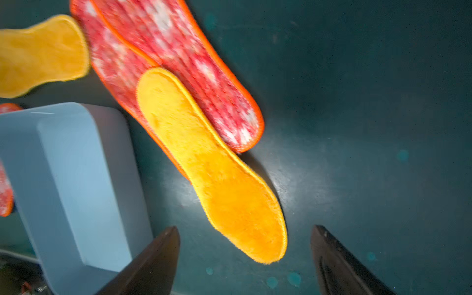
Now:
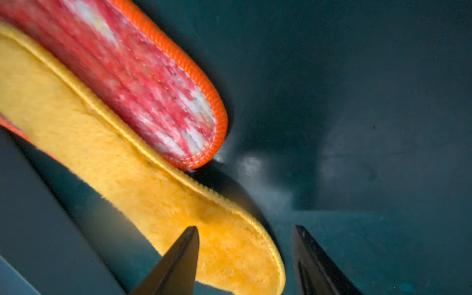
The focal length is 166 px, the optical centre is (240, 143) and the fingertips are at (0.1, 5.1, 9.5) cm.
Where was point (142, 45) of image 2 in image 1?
[228, 86]
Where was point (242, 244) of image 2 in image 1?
[261, 206]
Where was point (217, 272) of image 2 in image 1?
[241, 229]
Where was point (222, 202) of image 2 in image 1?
[254, 174]
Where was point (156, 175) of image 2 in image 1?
[220, 152]
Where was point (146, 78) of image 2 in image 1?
[226, 101]
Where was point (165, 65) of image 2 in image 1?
[237, 96]
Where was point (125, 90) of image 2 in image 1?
[212, 105]
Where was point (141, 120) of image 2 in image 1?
[217, 122]
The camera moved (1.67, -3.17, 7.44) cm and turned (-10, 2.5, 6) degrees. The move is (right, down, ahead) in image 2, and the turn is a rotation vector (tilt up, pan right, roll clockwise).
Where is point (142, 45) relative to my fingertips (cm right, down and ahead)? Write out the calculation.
Same point in image 1: (228, 86)
Lens distortion: small
Corrected for the turn = (228, 86) rotated by (10, -2.5, -6) degrees = (211, 53)
Disparity in x = 211 − 142 = 69 px
Pixels from centre = 211 − 240 = -29 px
Depth = (focal length × move right − pixels from centre × move ahead) / disparity = (166 × 1.67 − (-29) × 7.44) / 69 = (277.22 − (-215.76)) / 69 = 492.98 / 69 = 7.1 cm
Right of the camera ≈ -4.2 cm
Down from the camera ≈ -4.0 cm
From the fingertips = (right, down, depth) − fingertips = (-4.2, -4.0, 7.1) − (0.1, 5.1, 9.5) = (-4.3, -9.1, -2.4) cm
Between the fingers? no
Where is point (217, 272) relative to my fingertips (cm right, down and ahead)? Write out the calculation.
Same point in image 1: (241, 229)
Lens distortion: small
Corrected for the turn = (241, 229) rotated by (10, -2.5, -6) degrees = (241, 195)
Disparity in y = 195 − 272 = -77 px
Pixels from centre = 195 − 143 = 52 px
Depth = (focal length × move down − pixels from centre × move ahead) / disparity = (166 × (-3.17) − 52 × 7.44) / (-77) = (-526.22 − 386.88) / (-77) = -913.1 / (-77) = 11.9 cm
Right of the camera ≈ -1.7 cm
Down from the camera ≈ 8.6 cm
From the fingertips = (right, down, depth) − fingertips = (-1.7, 8.6, 11.9) − (0.1, 5.1, 9.5) = (-1.8, 3.5, 2.4) cm
Between the fingers? no
